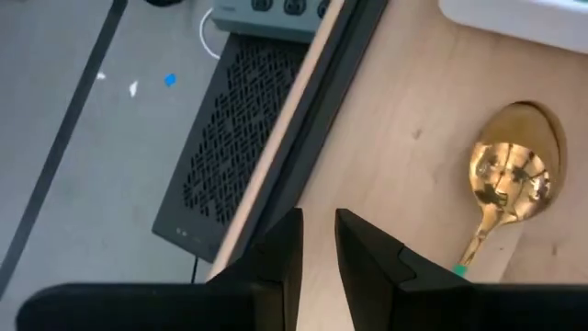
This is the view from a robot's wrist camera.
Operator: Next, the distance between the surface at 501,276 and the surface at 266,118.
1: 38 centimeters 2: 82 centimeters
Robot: 1
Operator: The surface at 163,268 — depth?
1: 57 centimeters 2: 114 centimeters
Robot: 2
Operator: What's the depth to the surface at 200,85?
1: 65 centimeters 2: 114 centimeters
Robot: 2
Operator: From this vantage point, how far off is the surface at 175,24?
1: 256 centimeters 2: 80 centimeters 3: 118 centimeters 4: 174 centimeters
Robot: 3
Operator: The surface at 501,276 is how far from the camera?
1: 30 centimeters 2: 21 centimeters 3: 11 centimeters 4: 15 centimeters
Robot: 4
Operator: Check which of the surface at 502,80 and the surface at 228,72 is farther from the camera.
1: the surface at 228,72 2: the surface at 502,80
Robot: 1
